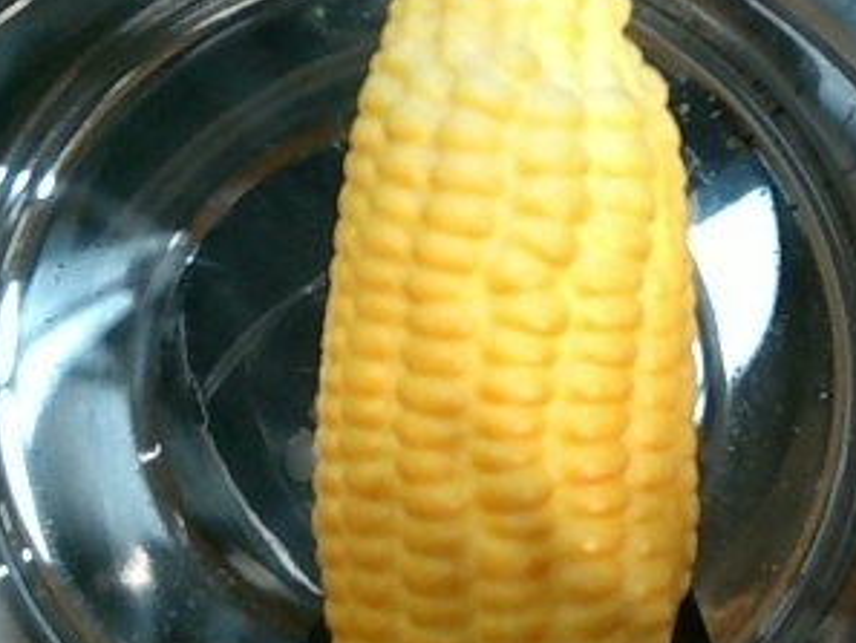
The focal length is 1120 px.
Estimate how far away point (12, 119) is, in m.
0.188
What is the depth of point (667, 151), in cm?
12.9
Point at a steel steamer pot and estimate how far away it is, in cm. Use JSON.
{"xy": [1, 148], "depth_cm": 19.0}
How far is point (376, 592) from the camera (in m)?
0.125
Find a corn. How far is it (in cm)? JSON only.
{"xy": [508, 379], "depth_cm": 12.2}
